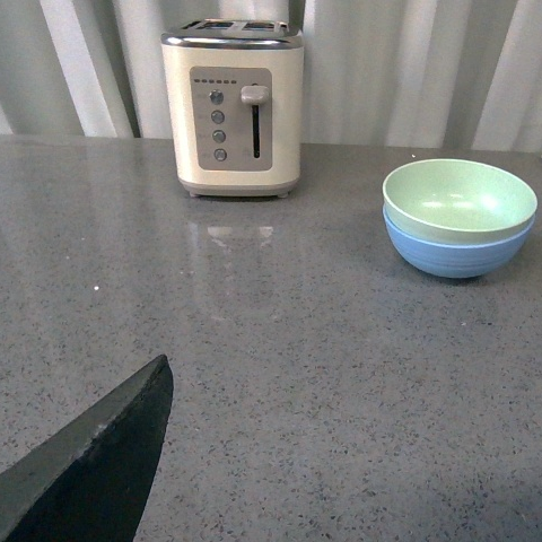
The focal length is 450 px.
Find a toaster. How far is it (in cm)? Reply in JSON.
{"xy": [235, 72], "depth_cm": 46.2}
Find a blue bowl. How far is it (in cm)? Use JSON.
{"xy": [435, 259], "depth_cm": 39.5}
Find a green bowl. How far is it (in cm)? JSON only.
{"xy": [453, 202], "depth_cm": 48.1}
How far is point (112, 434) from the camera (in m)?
0.07
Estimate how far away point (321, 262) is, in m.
0.44
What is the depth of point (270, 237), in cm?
48.0
